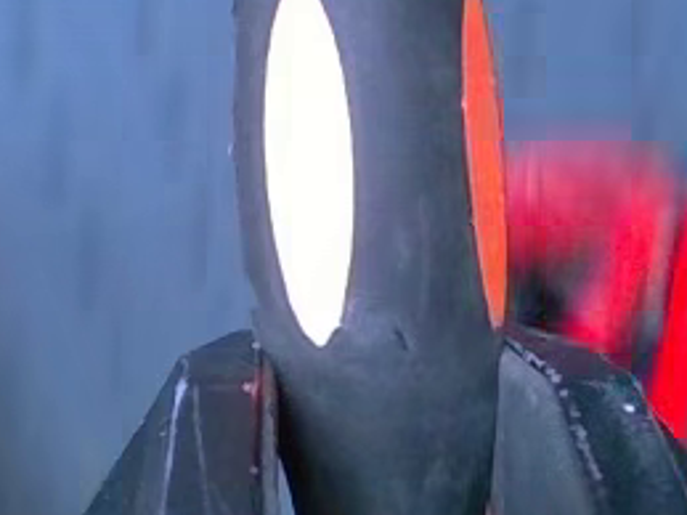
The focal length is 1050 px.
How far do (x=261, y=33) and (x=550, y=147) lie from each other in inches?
5.53

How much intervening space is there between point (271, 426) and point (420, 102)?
3.0cm

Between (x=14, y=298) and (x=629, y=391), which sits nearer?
(x=629, y=391)

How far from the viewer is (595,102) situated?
0.728 ft

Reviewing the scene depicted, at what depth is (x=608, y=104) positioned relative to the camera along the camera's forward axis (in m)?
0.222

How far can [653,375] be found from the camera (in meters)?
0.198

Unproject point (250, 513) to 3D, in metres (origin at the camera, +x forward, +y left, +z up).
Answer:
(0.071, 0.006, -0.018)

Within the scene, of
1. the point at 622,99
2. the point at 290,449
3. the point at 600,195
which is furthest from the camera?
the point at 622,99

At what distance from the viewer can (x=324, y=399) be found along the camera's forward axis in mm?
91

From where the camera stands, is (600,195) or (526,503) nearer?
(526,503)

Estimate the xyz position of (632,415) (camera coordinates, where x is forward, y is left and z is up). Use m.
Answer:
(0.081, -0.022, -0.012)

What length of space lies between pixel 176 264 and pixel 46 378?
41 millimetres

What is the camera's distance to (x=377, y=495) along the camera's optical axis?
91 millimetres

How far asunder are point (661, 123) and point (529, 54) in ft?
0.108

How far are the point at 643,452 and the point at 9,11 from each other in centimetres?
16.8

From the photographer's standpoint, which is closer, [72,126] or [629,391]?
[629,391]

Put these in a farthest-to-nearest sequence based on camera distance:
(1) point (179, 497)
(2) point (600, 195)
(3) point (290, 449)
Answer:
(2) point (600, 195) > (3) point (290, 449) > (1) point (179, 497)

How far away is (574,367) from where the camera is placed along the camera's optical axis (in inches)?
3.44

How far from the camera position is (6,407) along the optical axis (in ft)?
0.771

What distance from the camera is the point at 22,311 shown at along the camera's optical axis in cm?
22.7

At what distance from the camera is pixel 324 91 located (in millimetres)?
89

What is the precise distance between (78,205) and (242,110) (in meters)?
0.132

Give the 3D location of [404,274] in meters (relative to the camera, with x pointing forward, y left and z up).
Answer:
(0.088, -0.005, -0.001)
